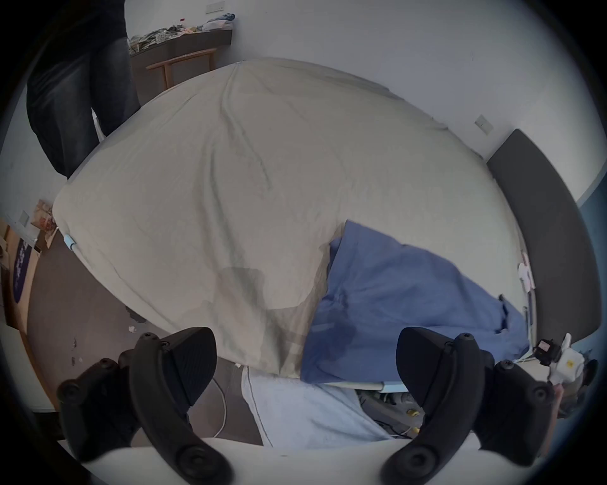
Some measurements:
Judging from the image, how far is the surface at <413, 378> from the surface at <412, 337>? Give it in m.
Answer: 0.021 meters
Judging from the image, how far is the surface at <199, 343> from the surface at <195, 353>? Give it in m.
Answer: 0.006 meters
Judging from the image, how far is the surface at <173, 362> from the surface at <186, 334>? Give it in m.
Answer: 0.019 meters
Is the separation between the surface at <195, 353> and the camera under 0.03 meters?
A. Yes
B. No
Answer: B
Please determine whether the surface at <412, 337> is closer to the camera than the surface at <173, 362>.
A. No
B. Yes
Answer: A
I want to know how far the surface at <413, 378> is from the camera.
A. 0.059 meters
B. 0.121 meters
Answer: A
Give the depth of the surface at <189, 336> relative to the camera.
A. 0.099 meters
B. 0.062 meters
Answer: B
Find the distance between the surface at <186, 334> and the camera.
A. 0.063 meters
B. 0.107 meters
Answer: A
